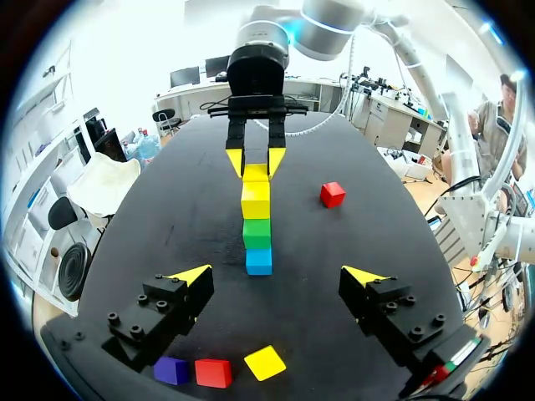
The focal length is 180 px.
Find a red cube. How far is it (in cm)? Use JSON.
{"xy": [333, 194], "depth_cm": 27.9}
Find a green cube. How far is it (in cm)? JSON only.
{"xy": [257, 230], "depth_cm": 19.4}
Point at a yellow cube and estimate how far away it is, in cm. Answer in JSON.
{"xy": [255, 194], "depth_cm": 19.2}
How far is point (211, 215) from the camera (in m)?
0.283
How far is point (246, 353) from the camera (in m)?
0.143
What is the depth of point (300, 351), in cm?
14.5
